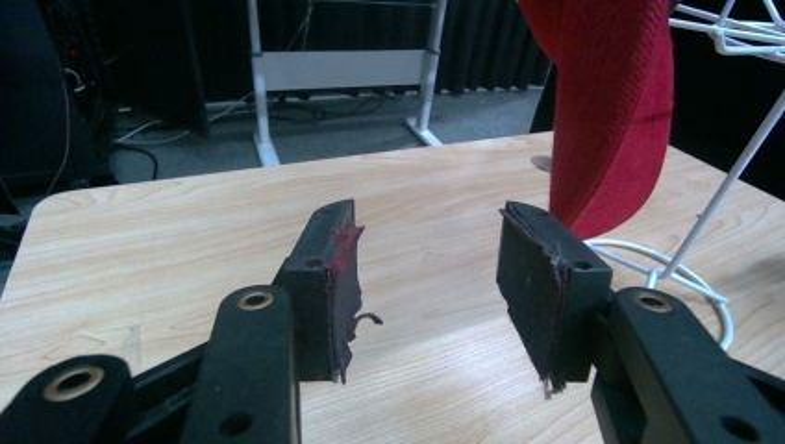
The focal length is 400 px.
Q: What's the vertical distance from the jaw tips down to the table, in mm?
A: 156 millimetres
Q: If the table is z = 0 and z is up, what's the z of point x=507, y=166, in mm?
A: 0 millimetres
